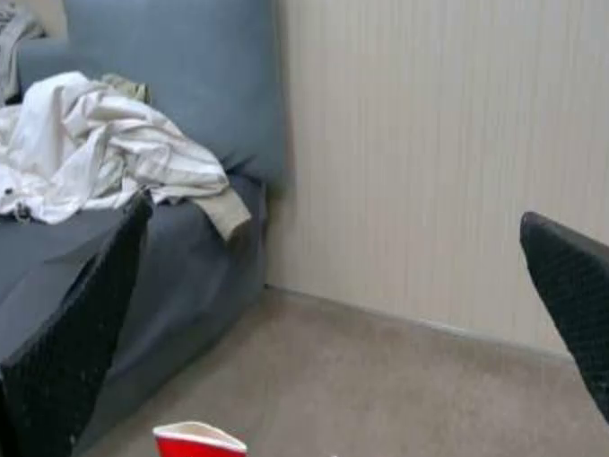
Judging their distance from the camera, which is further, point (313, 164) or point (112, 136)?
point (313, 164)

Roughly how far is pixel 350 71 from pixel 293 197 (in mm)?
291

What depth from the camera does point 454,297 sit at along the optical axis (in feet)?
3.365

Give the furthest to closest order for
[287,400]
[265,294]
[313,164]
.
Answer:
[265,294] → [313,164] → [287,400]

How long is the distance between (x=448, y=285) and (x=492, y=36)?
1.370ft

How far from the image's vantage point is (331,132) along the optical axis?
108.5cm

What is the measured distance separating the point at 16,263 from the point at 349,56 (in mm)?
736

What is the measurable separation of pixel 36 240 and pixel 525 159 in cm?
94.3

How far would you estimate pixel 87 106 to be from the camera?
0.941 m

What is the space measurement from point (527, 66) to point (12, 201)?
103.2 centimetres

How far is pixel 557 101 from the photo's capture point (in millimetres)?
850

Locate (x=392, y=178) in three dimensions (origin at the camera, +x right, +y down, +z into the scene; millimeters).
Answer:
(205, -87, 1038)

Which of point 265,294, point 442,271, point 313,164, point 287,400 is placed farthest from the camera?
point 265,294

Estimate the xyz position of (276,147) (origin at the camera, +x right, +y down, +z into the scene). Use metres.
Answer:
(-0.069, -0.145, 1.069)

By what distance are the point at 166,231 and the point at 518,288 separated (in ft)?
2.449

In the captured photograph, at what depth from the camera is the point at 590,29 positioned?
803mm

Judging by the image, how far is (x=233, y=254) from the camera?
3.290 feet

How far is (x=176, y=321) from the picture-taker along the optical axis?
869mm

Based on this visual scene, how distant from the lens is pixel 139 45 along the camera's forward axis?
109.1cm

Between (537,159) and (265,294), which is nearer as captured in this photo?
(537,159)

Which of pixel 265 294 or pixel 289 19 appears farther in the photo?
pixel 265 294

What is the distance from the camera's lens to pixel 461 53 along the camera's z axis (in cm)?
91.3

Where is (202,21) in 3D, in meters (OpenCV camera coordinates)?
(-0.235, -0.353, 1.008)
